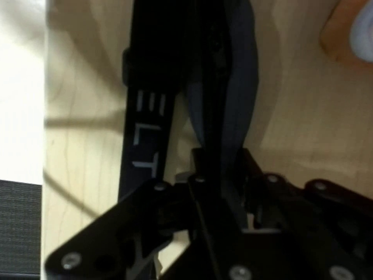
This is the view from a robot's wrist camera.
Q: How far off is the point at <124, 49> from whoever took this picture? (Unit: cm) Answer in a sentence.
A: Measured from the camera, the point at <124, 49> is 14.8 cm away.
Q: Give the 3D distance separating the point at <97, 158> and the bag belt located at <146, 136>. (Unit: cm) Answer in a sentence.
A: Going straight from the point at <97, 158> to the bag belt located at <146, 136> covers 3.7 cm.
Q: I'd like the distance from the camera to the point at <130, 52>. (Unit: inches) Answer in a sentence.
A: Measured from the camera, the point at <130, 52> is 5.3 in away.
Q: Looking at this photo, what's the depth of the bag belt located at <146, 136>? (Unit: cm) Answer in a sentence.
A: The distance between the lens and the bag belt located at <146, 136> is 15.4 cm.
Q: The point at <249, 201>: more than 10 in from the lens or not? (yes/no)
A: No
